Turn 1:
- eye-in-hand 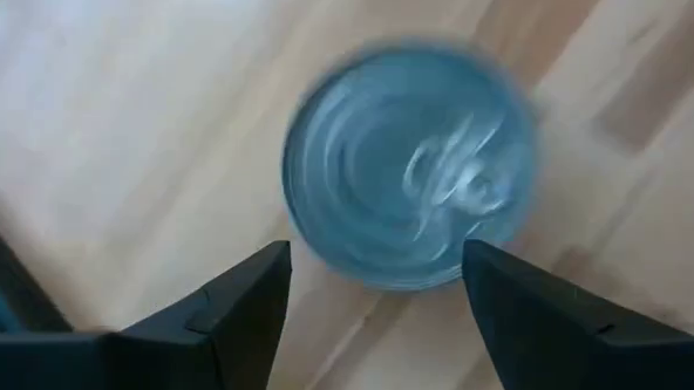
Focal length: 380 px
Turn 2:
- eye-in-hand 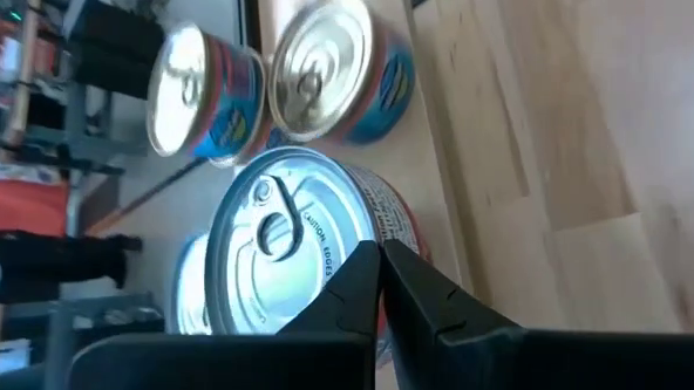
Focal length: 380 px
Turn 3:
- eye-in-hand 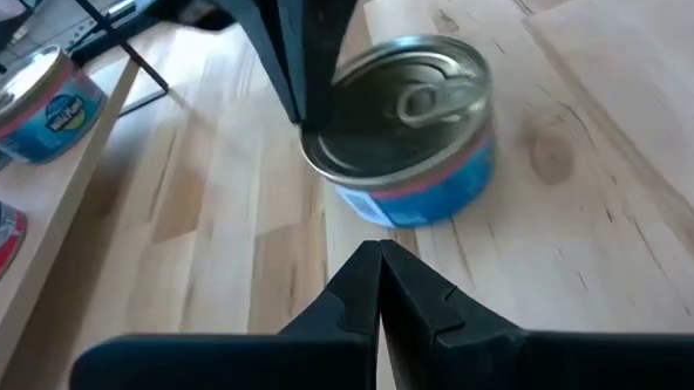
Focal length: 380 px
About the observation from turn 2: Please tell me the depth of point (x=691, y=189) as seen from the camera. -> Around 0.164 metres
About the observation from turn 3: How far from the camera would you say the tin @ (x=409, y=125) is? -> Around 0.158 metres
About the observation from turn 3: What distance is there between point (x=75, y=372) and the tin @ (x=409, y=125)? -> Around 0.141 metres
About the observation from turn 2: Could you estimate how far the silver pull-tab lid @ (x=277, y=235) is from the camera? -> Around 0.135 metres
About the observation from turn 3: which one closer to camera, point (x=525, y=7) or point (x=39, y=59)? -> Point (x=525, y=7)
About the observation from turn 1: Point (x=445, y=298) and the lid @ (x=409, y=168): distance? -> Around 0.059 metres
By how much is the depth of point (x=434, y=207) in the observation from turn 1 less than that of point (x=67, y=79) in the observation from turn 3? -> 0.137 metres
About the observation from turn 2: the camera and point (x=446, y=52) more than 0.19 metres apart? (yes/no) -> Yes
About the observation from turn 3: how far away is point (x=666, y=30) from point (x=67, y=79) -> Around 0.361 metres
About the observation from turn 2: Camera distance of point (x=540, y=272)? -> Around 0.201 metres
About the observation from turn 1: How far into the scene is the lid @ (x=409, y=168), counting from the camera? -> Around 0.132 metres
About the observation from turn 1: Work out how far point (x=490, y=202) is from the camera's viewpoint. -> Around 0.123 metres
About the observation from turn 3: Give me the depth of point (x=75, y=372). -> Around 0.036 metres
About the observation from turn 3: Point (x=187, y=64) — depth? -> Around 0.390 metres
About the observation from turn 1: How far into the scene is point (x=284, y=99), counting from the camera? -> Around 0.186 metres
